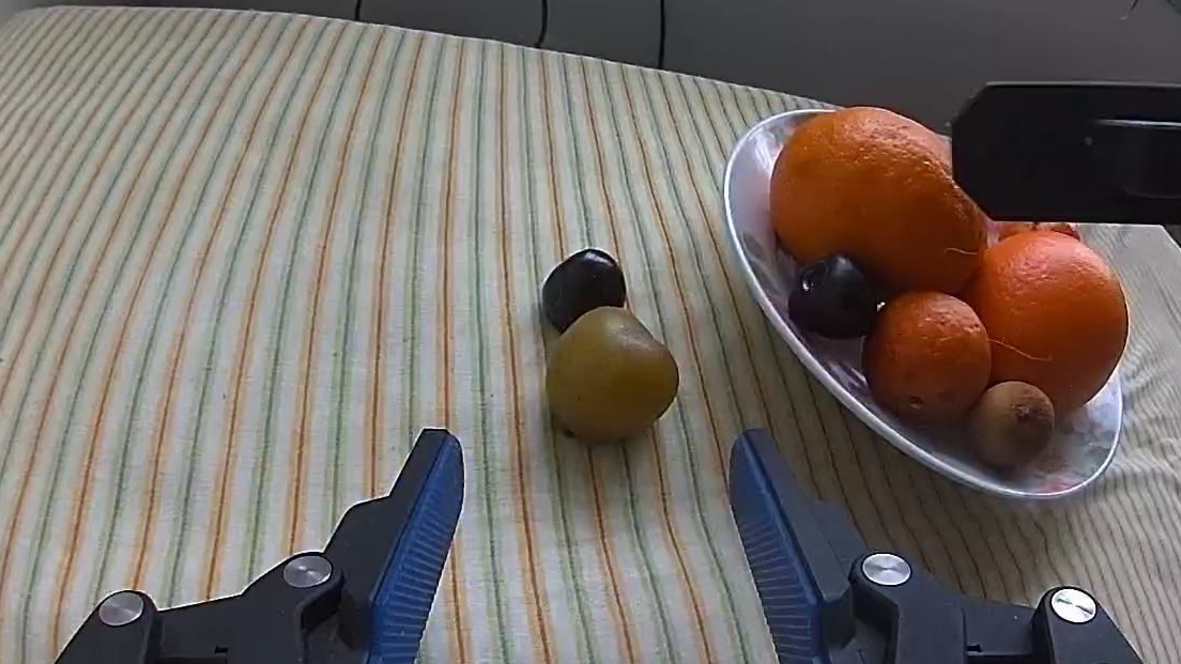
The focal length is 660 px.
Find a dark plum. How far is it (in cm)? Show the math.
Location: (583, 287)
Edge pixels: (541, 305), (621, 269)
Size in the image = √((621 − 541)² + (305 − 269)²) = 88 px
True size ≈ 2.5 cm
Distance from the camera = focal length × true size ÷ size in the image = 660 × 2.5 ÷ 88 = 18.8 cm
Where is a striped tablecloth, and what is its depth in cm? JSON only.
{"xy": [129, 226], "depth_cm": 17.0}
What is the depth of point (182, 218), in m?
0.177
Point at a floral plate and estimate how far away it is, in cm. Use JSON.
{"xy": [747, 192], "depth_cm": 21.0}
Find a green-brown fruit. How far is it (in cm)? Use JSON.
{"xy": [612, 375], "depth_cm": 15.4}
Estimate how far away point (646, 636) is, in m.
0.132
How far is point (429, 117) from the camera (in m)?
0.236
